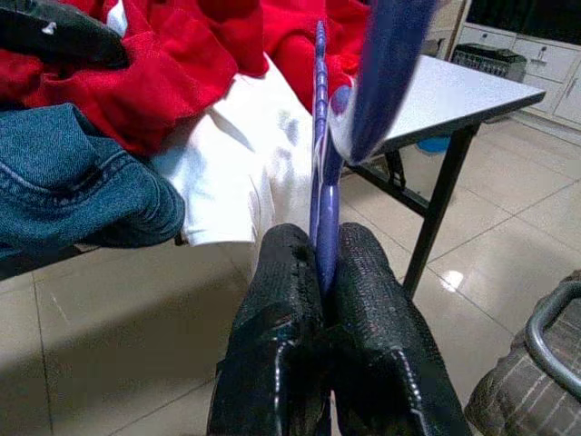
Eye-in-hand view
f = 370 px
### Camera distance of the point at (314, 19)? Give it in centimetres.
Estimated at 40.4 centimetres.

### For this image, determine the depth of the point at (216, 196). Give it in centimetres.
About 24.2 centimetres from the camera.

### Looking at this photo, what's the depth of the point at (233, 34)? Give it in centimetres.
28.5 centimetres from the camera.

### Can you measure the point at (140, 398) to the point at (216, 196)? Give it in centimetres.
Around 81.9 centimetres, point to point.

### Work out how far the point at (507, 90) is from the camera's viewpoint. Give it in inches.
Close to 20.3 inches.

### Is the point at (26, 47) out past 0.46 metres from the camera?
No.

